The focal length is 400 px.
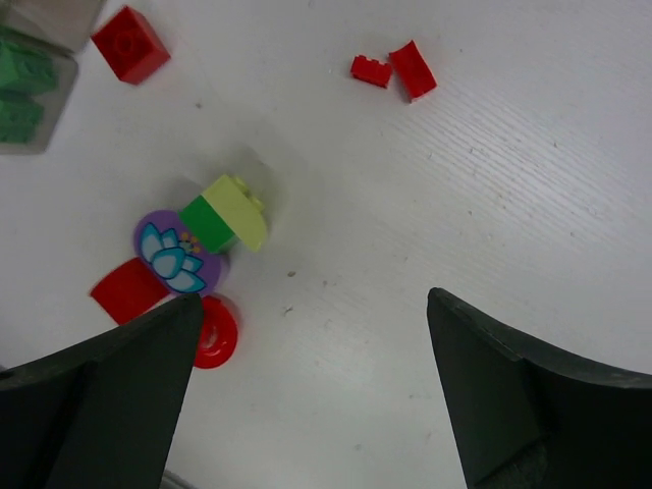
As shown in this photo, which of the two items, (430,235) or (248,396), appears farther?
(248,396)

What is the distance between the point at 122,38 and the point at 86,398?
9.48 inches

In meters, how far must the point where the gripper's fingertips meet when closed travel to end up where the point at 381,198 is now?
0.132

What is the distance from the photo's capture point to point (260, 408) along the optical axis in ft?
1.015

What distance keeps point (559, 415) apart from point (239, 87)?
0.255 metres

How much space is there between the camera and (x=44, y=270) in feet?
1.018

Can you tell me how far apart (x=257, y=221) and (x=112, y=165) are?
127mm

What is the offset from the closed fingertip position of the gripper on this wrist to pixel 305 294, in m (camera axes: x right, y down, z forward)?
(-0.011, 0.014, 0.136)

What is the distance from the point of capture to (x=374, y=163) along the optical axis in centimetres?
26.0

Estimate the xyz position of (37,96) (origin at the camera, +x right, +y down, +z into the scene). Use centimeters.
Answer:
(-18.8, -9.7, 25.7)

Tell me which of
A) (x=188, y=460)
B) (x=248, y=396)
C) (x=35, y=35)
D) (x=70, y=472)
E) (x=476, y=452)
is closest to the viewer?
(x=70, y=472)

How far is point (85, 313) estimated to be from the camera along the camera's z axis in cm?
31.3

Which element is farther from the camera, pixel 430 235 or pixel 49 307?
pixel 49 307

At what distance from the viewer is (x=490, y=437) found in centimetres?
9.1

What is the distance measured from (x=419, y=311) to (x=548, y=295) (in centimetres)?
8.4

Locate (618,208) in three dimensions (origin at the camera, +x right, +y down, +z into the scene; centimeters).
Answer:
(18.0, -2.4, 24.6)

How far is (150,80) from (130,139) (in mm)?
42

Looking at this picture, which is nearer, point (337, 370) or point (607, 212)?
point (607, 212)

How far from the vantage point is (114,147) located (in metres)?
0.281

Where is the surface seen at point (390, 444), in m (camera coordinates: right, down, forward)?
(0.047, 0.148, 0.301)

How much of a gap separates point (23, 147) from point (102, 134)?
0.051 meters

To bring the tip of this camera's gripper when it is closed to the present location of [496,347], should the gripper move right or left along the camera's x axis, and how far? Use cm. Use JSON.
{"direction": "right", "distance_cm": 4.3}

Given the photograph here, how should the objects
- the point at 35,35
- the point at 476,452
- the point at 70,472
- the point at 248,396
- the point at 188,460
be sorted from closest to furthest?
the point at 70,472, the point at 476,452, the point at 35,35, the point at 248,396, the point at 188,460

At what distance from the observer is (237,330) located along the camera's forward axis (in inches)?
11.62

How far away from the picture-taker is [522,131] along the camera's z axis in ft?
0.801

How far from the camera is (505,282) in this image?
264 millimetres

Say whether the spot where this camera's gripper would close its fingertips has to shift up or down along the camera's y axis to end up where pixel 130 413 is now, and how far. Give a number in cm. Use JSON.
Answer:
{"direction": "down", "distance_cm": 2.1}
